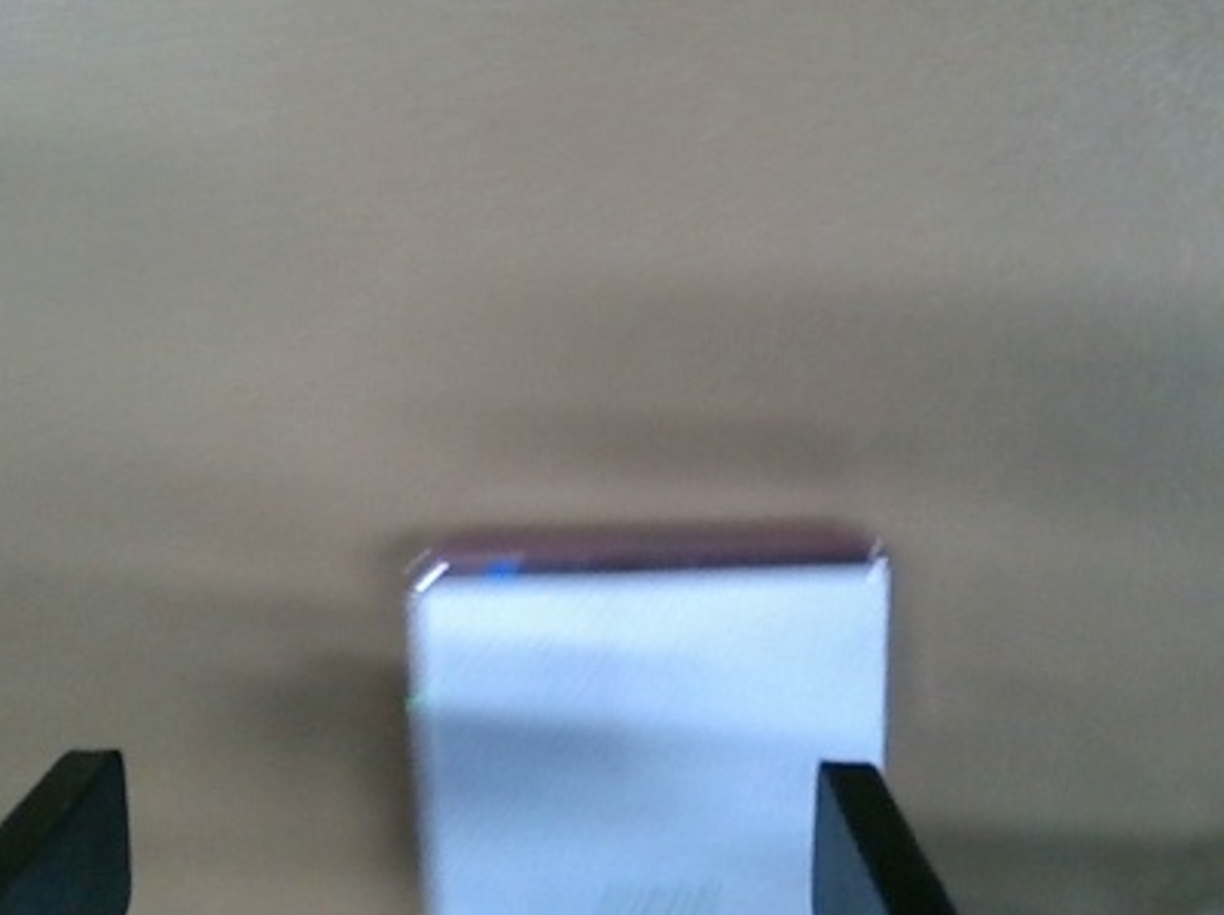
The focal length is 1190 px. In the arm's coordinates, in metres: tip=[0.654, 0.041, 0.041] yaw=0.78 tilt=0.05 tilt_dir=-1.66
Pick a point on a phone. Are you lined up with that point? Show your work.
Phone: at (630, 696)
Where the gripper would land: (498, 700)
Gap right in the image ≈ 0.021 m
Gap up in the image ≈ 0.000 m
Image right, in the arm's axes = (cos(yaw), sin(yaw)) = (cos(0.78), sin(0.78)) = (0.711, 0.703)
Image up, in the arm's axes = (-sin(yaw), cos(yaw)) = (-0.703, 0.711)
Move = gap right × image right + gap up × image up = 0.021 × (0.711, 0.703) + 0.000 × (-0.703, 0.711) = (0.015, 0.015) m
Goal = tip + move = (0.654, 0.041) + (0.015, 0.015) = (0.669, 0.056) m
Length of the move = √(0.015² + 0.015²) = 0.021 m
Lined up (within 0.02 m)? 0.021 ≥ 0.02, so no
